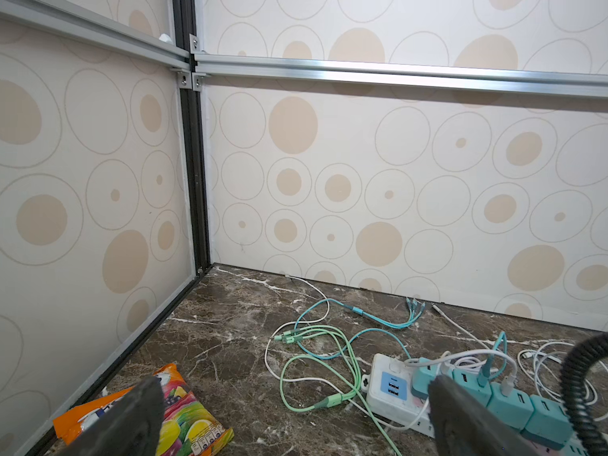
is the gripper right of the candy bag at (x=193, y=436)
yes

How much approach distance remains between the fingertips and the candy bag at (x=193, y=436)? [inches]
around 4.5 inches

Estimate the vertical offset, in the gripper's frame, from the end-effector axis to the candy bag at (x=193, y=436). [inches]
down 8.9 inches

